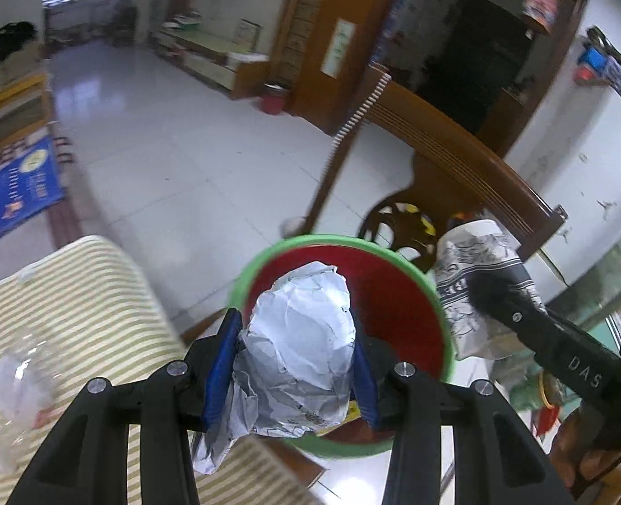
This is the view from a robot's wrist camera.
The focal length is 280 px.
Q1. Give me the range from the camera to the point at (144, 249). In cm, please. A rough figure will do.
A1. 106

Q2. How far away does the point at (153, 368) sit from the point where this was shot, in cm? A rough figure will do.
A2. 21

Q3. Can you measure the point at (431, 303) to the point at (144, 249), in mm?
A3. 1149

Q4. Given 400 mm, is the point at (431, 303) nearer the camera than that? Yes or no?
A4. Yes

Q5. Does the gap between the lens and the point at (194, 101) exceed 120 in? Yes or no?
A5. No

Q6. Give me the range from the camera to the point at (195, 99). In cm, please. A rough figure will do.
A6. 196

